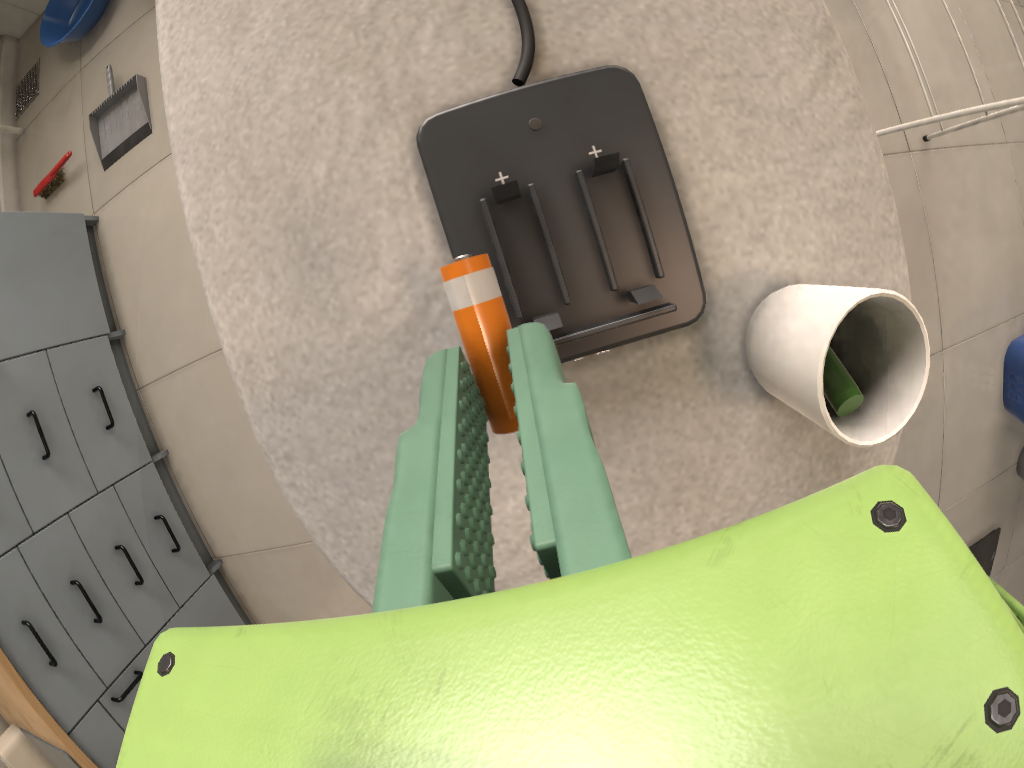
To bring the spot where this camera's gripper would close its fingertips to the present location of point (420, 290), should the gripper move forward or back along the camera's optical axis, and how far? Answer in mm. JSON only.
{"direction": "forward", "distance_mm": 65}

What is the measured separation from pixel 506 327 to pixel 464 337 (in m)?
0.012

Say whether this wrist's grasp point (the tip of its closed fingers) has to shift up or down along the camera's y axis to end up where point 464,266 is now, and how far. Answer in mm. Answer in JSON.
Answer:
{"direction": "up", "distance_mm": 18}

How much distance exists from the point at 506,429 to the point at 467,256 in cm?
4.9

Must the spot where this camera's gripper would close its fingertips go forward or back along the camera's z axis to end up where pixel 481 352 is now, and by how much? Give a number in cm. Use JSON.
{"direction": "back", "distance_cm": 1.8}

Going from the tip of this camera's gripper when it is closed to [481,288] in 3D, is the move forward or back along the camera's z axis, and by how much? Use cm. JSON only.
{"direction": "back", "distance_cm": 2.1}

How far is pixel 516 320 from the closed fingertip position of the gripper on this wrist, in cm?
5.3

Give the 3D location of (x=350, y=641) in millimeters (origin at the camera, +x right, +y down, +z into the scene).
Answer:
(-18, 29, 47)

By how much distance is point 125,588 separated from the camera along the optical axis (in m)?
0.872

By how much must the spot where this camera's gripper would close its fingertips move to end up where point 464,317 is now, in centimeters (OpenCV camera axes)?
(-0.7, -0.5, -1.9)

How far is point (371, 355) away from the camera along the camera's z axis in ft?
0.717

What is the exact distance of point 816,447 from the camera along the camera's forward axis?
0.722 feet

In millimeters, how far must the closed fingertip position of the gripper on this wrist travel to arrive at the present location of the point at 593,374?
83

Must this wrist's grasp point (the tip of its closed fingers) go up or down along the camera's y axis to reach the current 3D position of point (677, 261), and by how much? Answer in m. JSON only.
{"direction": "up", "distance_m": 0.038}

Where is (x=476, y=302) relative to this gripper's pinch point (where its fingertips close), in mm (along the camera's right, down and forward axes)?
(-4, -8, -21)

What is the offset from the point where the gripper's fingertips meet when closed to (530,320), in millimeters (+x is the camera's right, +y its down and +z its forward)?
(13, -13, 50)

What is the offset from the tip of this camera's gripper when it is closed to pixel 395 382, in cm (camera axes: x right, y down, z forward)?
(-4.9, 1.2, 7.5)

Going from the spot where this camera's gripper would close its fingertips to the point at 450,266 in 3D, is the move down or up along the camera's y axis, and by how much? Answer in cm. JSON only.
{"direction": "up", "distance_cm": 1.8}

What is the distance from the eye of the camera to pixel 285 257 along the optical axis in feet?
0.685

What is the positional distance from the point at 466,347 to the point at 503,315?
0.013m
